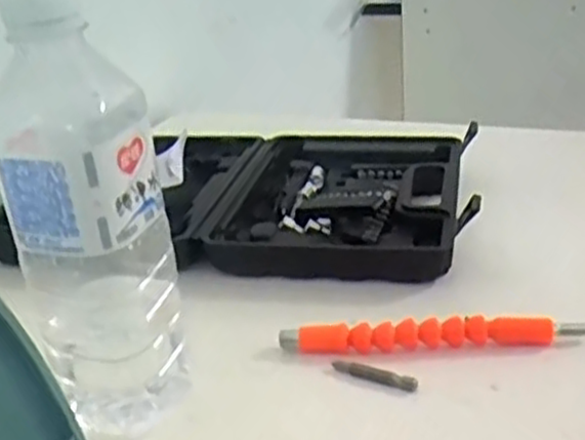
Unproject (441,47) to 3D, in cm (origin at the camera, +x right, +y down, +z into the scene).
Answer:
(27.0, -31.2, 139.3)

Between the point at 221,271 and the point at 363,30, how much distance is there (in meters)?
0.985

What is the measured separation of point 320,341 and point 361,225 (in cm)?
12.5

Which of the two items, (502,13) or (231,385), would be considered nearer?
(231,385)

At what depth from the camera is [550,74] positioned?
1361 millimetres

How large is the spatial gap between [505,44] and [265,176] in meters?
0.861

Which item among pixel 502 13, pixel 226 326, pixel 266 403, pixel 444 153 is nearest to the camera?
pixel 266 403

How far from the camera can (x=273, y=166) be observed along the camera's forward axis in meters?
0.643

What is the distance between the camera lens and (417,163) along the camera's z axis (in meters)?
0.603

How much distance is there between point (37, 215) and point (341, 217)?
259 mm

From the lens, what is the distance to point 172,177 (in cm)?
60.0

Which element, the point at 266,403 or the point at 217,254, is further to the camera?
the point at 217,254

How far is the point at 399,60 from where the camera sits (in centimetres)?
143.3

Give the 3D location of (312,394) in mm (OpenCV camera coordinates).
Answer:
(11, 91, 403)

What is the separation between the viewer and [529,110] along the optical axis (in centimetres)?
143.4

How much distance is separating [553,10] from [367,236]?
0.906m

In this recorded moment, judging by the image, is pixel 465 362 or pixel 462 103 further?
pixel 462 103

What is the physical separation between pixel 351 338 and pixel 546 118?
45.35 inches

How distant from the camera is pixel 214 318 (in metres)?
0.472

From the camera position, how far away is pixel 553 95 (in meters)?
1.401

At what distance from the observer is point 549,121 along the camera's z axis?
57.15 inches

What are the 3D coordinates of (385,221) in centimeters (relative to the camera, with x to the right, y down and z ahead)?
(6.5, 0.1, 53.6)

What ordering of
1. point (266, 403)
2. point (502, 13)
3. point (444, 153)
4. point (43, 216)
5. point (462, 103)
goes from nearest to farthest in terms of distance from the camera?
point (43, 216) < point (266, 403) < point (444, 153) < point (502, 13) < point (462, 103)
